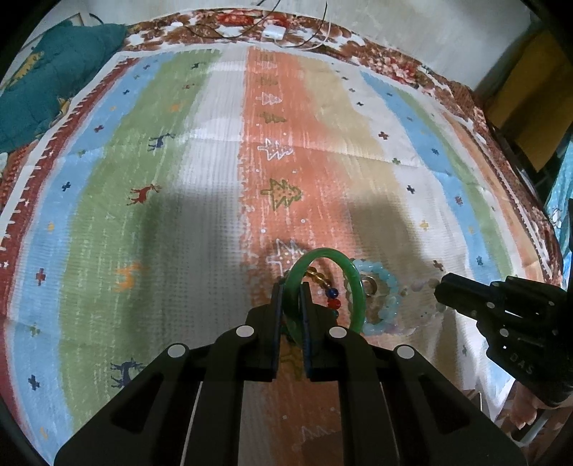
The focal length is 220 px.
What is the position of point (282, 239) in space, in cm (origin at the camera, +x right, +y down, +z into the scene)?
(-0.7, 0.3, 19.7)

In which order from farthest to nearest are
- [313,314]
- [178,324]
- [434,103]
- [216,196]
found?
[434,103]
[216,196]
[178,324]
[313,314]

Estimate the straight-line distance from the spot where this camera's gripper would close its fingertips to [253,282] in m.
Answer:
0.052

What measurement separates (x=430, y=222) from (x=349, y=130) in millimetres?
184

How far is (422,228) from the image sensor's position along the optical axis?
0.827ft

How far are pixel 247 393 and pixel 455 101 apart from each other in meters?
1.207

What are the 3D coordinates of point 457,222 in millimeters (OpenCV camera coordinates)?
(269, -24, 281)

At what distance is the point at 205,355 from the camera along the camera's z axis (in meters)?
0.069

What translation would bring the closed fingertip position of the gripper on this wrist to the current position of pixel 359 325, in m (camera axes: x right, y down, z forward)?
(0.045, 0.022, -0.001)

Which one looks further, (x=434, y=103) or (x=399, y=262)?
(x=434, y=103)

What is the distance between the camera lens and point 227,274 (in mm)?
170

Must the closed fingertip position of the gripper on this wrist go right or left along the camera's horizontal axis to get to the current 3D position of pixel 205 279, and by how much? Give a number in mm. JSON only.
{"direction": "left", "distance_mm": 67}

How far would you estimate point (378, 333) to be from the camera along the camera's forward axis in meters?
0.177

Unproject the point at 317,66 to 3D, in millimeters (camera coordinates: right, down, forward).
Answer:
(66, -422, 422)

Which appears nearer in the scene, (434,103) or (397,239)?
(397,239)

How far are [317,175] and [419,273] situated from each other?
16.4cm

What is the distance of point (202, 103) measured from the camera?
26.3 cm

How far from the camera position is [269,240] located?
0.635 feet

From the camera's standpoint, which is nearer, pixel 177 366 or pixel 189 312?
pixel 177 366

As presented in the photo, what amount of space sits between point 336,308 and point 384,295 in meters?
0.055

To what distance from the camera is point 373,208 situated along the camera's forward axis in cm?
24.3

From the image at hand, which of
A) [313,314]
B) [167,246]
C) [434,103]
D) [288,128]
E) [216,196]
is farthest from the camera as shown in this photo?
[434,103]

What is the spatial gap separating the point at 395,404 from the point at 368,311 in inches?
5.51

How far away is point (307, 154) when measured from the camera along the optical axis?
0.257 metres

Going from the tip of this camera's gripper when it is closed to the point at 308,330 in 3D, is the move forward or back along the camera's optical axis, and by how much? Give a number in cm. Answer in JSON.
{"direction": "back", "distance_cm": 5.0}

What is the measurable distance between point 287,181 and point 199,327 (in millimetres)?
164

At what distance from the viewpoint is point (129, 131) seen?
8.36 inches
